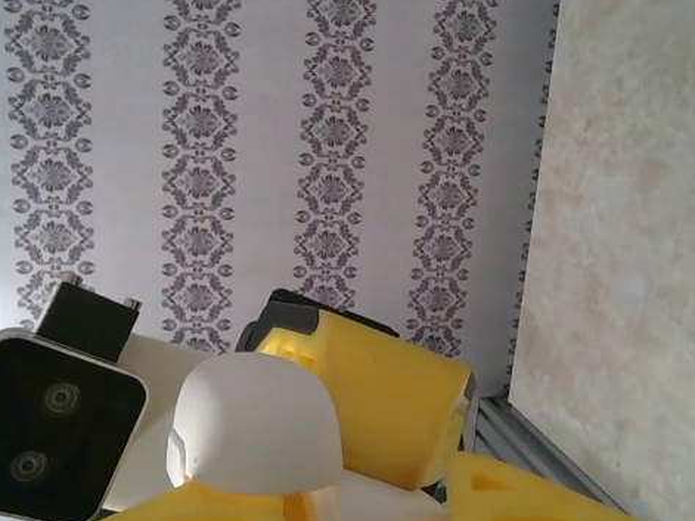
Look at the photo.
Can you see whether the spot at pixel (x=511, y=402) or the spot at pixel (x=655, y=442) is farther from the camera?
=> The spot at pixel (x=511, y=402) lies farther out.
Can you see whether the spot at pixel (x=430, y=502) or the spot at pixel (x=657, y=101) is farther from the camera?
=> The spot at pixel (x=657, y=101) lies farther out.
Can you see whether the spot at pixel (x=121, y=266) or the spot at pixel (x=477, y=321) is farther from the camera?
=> The spot at pixel (x=477, y=321) lies farther out.
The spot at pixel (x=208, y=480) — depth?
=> The depth is 0.078 m.
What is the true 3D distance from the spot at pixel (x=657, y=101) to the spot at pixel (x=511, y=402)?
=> Just about 0.348 m.
